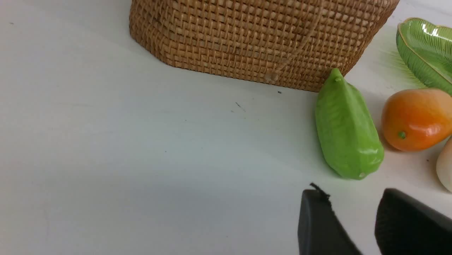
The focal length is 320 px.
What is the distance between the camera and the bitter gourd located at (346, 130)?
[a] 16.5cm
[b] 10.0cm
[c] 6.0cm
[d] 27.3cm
[d] 27.3cm
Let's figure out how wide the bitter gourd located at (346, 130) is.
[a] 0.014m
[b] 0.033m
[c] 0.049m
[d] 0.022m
[c] 0.049m
